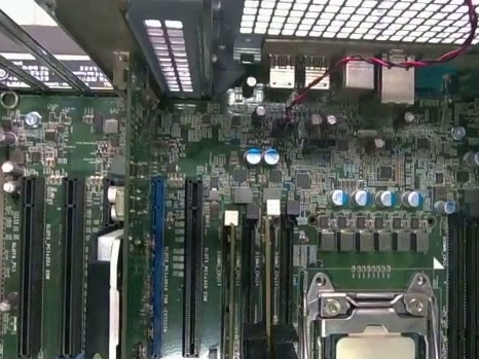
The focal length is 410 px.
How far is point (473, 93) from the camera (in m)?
0.211
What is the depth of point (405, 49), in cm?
19.4
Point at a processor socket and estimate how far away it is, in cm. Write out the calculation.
Pixel: (367, 345)
Endpoints: (302, 330), (439, 332)
Apparent size = √((439 - 302)² + (332 - 330)²) = 137 px
Actual size ≈ 7.4 cm
Depth = focal length · actual size / apparent size = 410 · 7.4 / 137 = 22.1 cm
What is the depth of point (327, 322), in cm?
21.2
